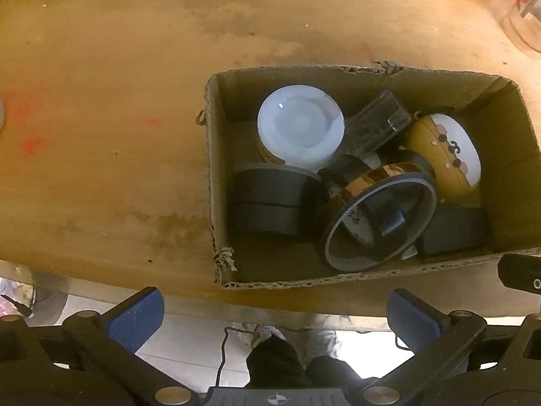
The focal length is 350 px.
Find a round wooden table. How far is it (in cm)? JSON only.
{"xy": [137, 84], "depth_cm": 28.5}
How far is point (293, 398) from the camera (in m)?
0.06
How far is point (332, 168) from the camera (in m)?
0.22
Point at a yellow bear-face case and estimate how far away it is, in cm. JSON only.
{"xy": [449, 155], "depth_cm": 23.4}
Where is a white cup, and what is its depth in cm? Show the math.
Location: (301, 127)
Edge pixels: (264, 99), (336, 150)
Size in pixels = √((336 − 264)² + (150 − 99)²) = 88 px
Actual size ≈ 5.5 cm
Distance = focal length × actual size ÷ size in pixels = 350 × 5.5 ÷ 88 = 21.9 cm
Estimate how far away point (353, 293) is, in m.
0.26
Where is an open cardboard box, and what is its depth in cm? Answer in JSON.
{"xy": [520, 160], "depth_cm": 22.2}
